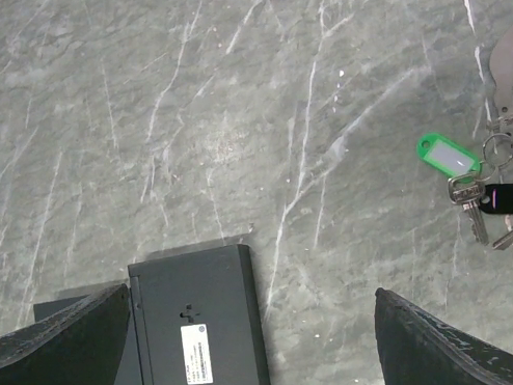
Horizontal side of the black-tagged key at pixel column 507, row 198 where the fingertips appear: left
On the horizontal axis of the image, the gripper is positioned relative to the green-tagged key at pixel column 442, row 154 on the left.
